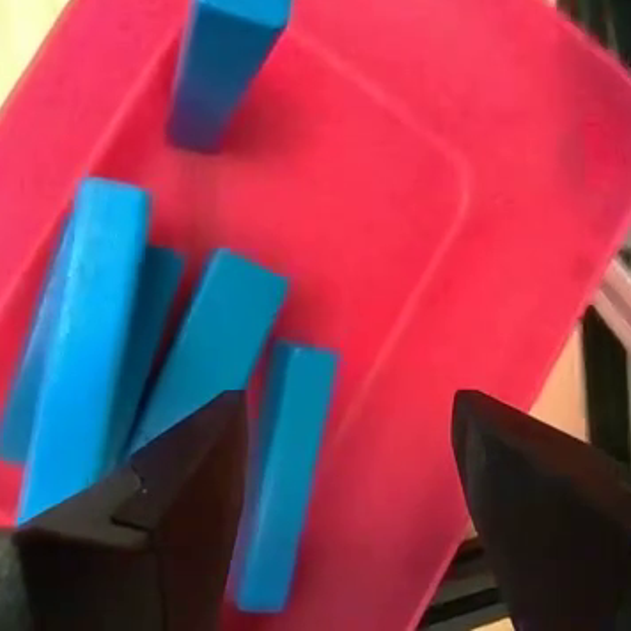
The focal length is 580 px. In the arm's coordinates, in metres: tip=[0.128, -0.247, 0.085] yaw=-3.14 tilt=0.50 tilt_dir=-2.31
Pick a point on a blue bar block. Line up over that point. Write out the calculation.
Blue bar block: at (241, 291)
Spot straight below the gripper: (262, 388)
Offset right in the picture ≈ -0.010 m
Offset up in the picture ≈ 0.026 m
Picture right, in the arm's axes = (cos(yaw), sin(yaw)) = (cos(-3.14), sin(-3.14)) = (-1.000, -0.002)
Picture up, in the arm's axes = (-sin(yaw), cos(yaw)) = (0.002, -1.000)
Move = offset right × picture right + offset up × picture up = -0.010 × (-1.000, -0.002) + 0.026 × (0.002, -1.000) = (0.010, -0.026) m
Goal = tip + move = (0.128, -0.247) + (0.010, -0.026) = (0.138, -0.273) m
Distance to move = √(0.010² + (-0.026)²) = 0.028 m
Lined up to begin with (within 0.02 m)? 0.028 ≥ 0.02, so no
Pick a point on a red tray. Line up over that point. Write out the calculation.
Red tray: at (426, 179)
Spot straight below the gripper: (262, 388)
Offset right in the picture ≈ 0.061 m
Offset up in the picture ≈ 0.067 m
Picture right, in the arm's axes = (cos(yaw), sin(yaw)) = (cos(-3.14), sin(-3.14)) = (-1.000, -0.002)
Picture up, in the arm's axes = (-sin(yaw), cos(yaw)) = (0.002, -1.000)
Move = offset right × picture right + offset up × picture up = 0.061 × (-1.000, -0.002) + 0.067 × (0.002, -1.000) = (-0.061, -0.067) m
Goal = tip + move = (0.128, -0.247) + (-0.061, -0.067) = (0.067, -0.314) m
Distance to move = √((-0.061)² + (-0.067)²) = 0.091 m
Lined up to begin with (within 0.02 m)? 0.091 ≥ 0.02, so no
